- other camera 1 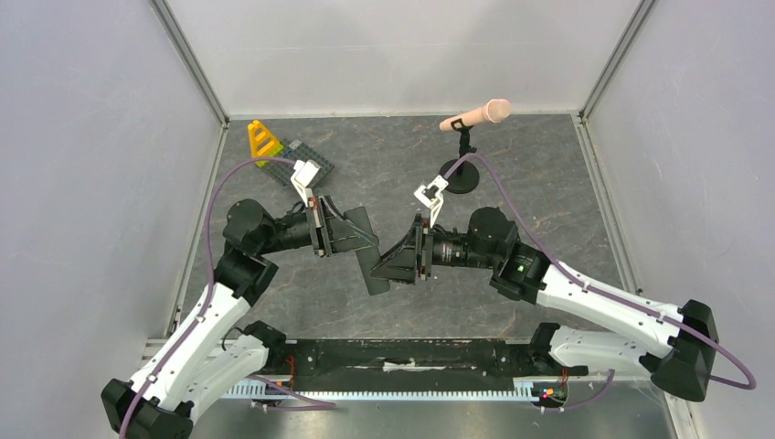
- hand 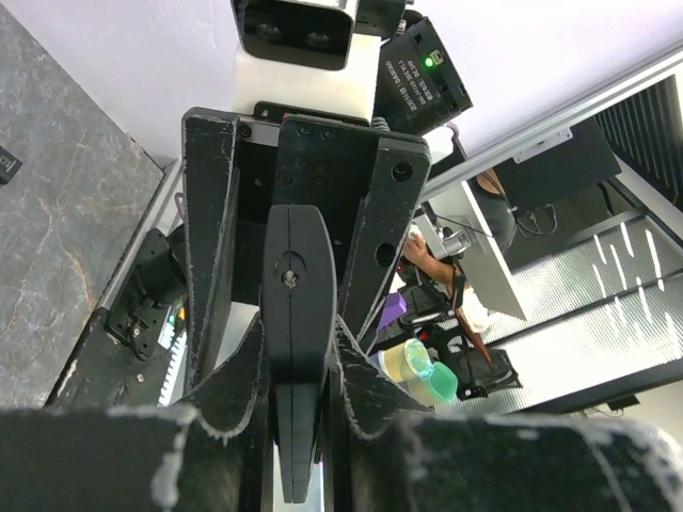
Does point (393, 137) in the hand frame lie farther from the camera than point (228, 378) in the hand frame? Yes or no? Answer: Yes
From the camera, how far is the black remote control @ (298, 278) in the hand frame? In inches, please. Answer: 3.5 in
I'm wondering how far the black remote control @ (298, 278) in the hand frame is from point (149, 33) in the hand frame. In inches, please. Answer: 29.1 in
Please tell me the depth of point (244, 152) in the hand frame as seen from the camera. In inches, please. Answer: 7.3 in
